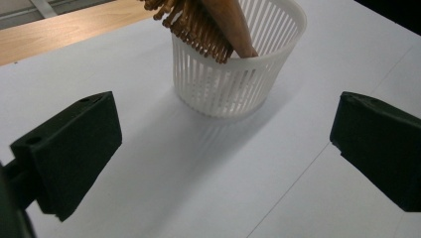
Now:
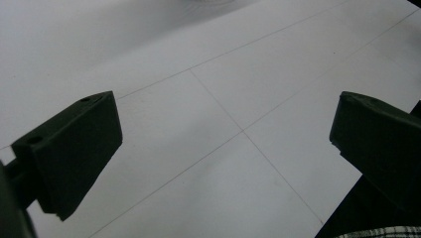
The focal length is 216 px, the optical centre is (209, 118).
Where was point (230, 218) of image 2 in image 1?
out of view
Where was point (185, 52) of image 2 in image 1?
[215, 225]
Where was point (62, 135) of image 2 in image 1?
on the gripper
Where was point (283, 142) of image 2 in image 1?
out of view
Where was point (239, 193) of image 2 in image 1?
out of view
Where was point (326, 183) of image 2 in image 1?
out of view
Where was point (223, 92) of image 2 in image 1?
out of view
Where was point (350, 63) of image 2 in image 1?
out of view
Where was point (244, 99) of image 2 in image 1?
out of view
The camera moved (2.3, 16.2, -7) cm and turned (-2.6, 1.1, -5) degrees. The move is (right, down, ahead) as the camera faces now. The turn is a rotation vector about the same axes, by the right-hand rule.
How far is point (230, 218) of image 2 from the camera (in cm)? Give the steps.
Same point in image 1: out of view, so can't triangulate
Depth by eye: about 17.0 cm
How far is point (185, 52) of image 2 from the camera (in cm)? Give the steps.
Same point in image 1: (215, 225)
Lens distortion: small
With the camera's turn undone = (215, 225) rotated by (2.6, -1.1, 5) degrees = (202, 213)
Disparity in y = 213 - 52 = 161 px
Pixels from centre = 213 - 118 = 95 px
Depth = (focal length * move down - pixels from centre * move ahead) / disparity = (216 * 16.2 - 95 * (-7)) / 161 = (3499.2 - (-665)) / 161 = 4164.2 / 161 = 25.9 cm
